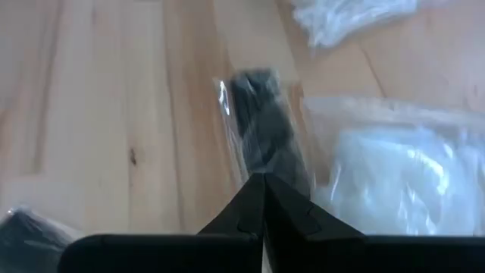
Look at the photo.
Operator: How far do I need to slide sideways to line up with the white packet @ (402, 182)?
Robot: About 6.6 cm right.
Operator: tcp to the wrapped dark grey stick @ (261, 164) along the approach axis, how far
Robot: About 2.1 cm, forward only.
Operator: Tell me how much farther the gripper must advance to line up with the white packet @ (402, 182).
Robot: About 0.7 cm, forward only.
